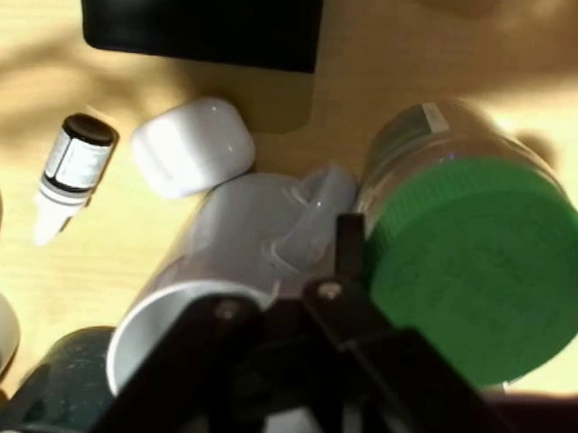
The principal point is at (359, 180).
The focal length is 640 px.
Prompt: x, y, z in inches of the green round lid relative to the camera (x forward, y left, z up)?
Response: [5.9, -1.2, -0.9]

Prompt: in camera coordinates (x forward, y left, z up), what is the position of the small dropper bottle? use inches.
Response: [12.5, 5.5, 0.4]

